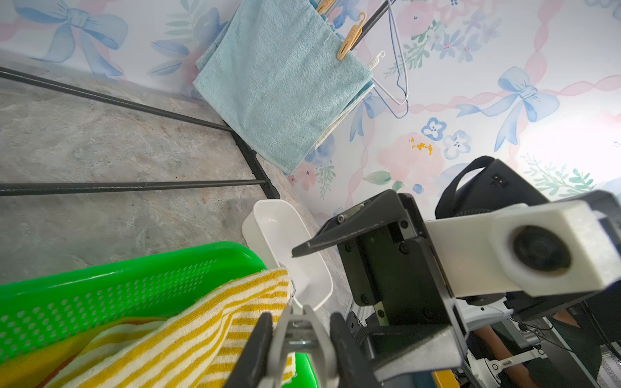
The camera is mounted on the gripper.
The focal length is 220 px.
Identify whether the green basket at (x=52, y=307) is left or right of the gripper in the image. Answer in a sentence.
Measured against the claw, the green basket at (x=52, y=307) lies left.
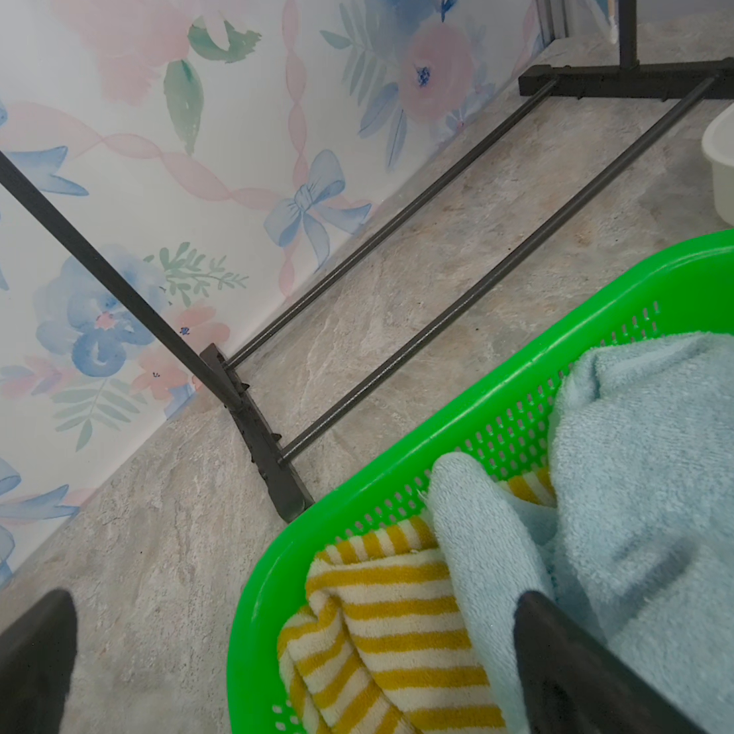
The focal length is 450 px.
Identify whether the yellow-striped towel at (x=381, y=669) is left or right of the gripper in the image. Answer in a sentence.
Measured against the claw, the yellow-striped towel at (x=381, y=669) lies right.
